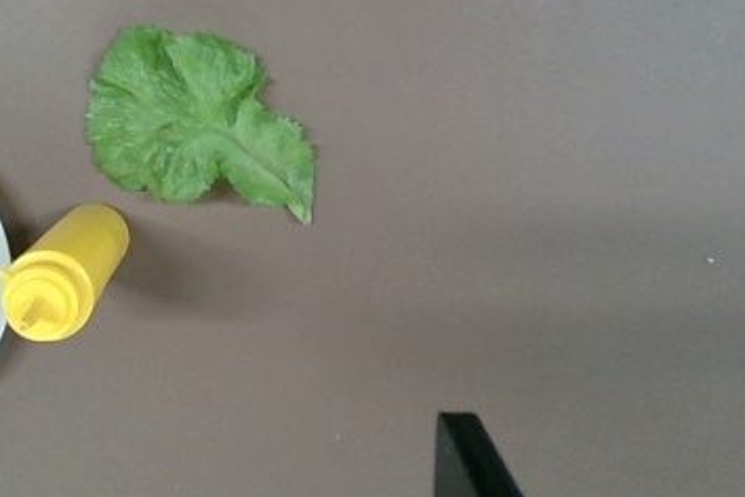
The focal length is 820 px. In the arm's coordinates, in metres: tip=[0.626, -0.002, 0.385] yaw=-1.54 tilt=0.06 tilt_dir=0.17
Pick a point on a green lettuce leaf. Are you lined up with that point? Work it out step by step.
Green lettuce leaf: at (179, 121)
Spot straight below the gripper: (239, 193)
Gap right in the image ≈ -0.040 m
Gap up in the image ≈ 0.047 m
Image right, in the arm's axes = (cos(yaw), sin(yaw)) = (cos(-1.54), sin(-1.54)) = (0.031, -1.000)
Image up, in the arm's axes = (-sin(yaw), cos(yaw)) = (1.000, 0.031)
Move = gap right × image right + gap up × image up = -0.040 × (0.031, -1.000) + 0.047 × (1.000, 0.031) = (0.046, 0.041) m
Target = tip + move = (0.626, -0.002) + (0.046, 0.041) = (0.672, 0.039) m
Distance to move = √(0.046² + 0.041²) = 0.062 m
Lined up (within 0.02 m)? 0.062 ≥ 0.02, so no
